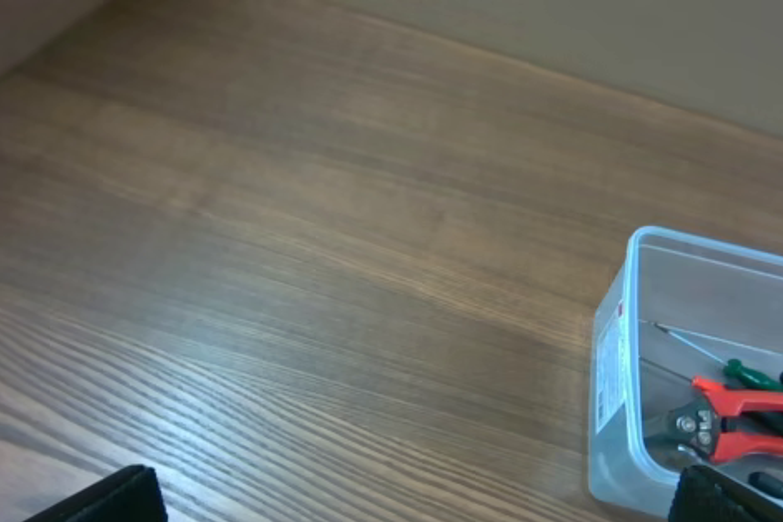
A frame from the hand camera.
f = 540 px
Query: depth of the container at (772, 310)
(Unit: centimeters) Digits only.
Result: 41.5
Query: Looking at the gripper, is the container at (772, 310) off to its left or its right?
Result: right
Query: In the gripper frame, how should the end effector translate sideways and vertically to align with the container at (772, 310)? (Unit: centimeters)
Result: 27.0 to the right / 11.7 down
